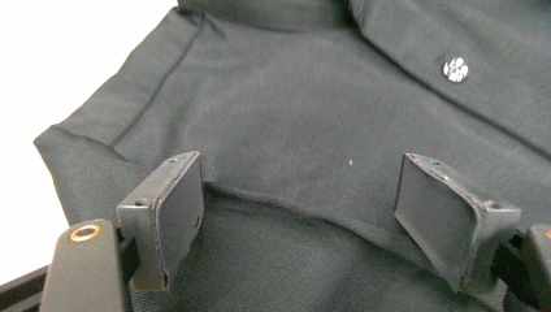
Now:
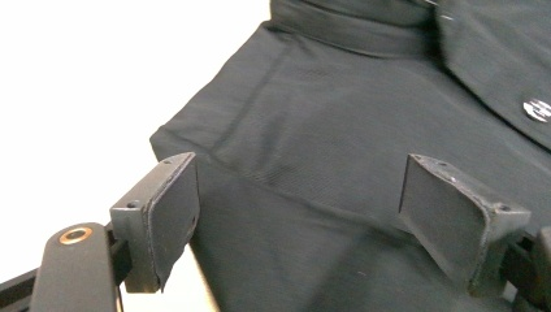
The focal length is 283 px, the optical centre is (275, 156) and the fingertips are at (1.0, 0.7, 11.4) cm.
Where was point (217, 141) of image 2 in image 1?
[117, 135]
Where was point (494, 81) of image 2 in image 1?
[410, 43]
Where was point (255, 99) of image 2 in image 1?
[162, 87]
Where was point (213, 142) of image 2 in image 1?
[113, 136]
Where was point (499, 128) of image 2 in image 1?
[422, 94]
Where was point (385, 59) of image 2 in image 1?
[299, 32]
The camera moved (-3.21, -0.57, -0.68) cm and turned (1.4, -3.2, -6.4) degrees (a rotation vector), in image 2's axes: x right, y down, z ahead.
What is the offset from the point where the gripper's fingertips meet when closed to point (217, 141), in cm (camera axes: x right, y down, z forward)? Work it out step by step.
Same point in image 1: (117, 135)
Lens distortion: small
Corrected for the turn = (117, 135) rotated by (-1.4, 3.2, 6.4) degrees = (140, 126)
Parallax in x = 140 - 217 = -77 px
Pixels from centre = 140 - 275 = -135 px
Depth = (focal length * move right - pixels from centre * move ahead) / parallax = (283 * (-3.21) - (-135) * (-0.68)) / (-77) = (-908.43 - 91.8) / (-77) = -1000.23 / (-77) = 13.0 cm
Right of the camera = (x - centre x) * depth / focal length = (217 - 275) * 13.0 / 283 = -2.7 cm
Down from the camera = (y - centre y) * depth / focal length = (141 - 156) * 13.0 / 283 = -0.7 cm
Offset = (right, down, depth) - fingertips = (-2.7, -0.7, 13.0) - (1.0, 0.7, 11.4) = (-3.7, -1.4, 1.6) cm
If I closed now, would that point be between the fingertips? no
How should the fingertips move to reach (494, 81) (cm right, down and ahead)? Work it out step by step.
Same point in image 1: (410, 43)
Lens distortion: small
Corrected for the turn = (410, 43) rotated by (-1.4, 3.2, 6.4) degrees = (440, 65)
Parallax in x = 440 - 494 = -54 px
Pixels from centre = 440 - 275 = 165 px
Depth = (focal length * move right - pixels from centre * move ahead) / parallax = (283 * (-3.21) - 165 * (-0.68)) / (-54) = (-908.43 - (-112.2)) / (-54) = -796.23 / (-54) = 14.7 cm
Right of the camera = (x - centre x) * depth / focal length = (494 - 275) * 14.7 / 283 = 11.4 cm
Down from the camera = (y - centre y) * depth / focal length = (81 - 156) * 14.7 / 283 = -3.9 cm
Offset = (right, down, depth) - fingertips = (11.4, -3.9, 14.7) - (1.0, 0.7, 11.4) = (10.4, -4.6, 3.3) cm
If I closed now, would that point be between the fingertips? no
